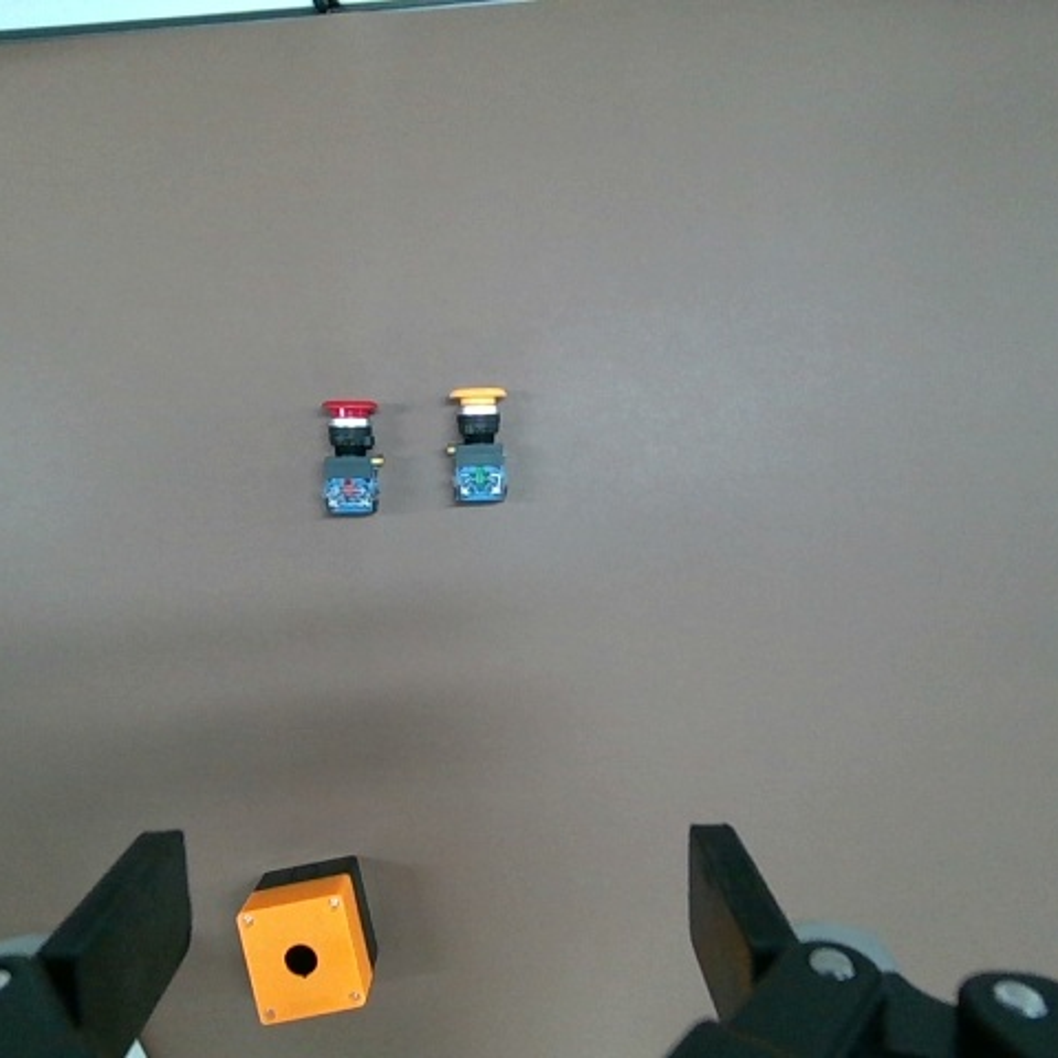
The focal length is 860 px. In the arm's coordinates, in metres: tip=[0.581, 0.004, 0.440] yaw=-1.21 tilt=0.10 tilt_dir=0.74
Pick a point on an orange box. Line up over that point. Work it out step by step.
Orange box: pixel (305, 924)
Spot straight below the gripper: (497, 600)
Gap right in the picture ≈ -0.127 m
Gap up in the picture ≈ -0.203 m
Picture right, in the arm's axes = (cos(yaw), sin(yaw)) = (cos(-1.21), sin(-1.21)) = (0.353, -0.936)
Picture up, in the arm's axes = (-sin(yaw), cos(yaw)) = (0.936, 0.353)
Move = gap right · picture right + gap up · picture up = -0.127 · (0.353, -0.936) + (-0.203) · (0.936, 0.353) = (-0.235, 0.047) m
Target = tip + move = (0.581, 0.004) + (-0.235, 0.047) = (0.346, 0.051) m
Distance to move = √((-0.235)² + 0.047²) = 0.240 m
Lined up already (within 0.02 m)? 0.240 ≥ 0.02, so no
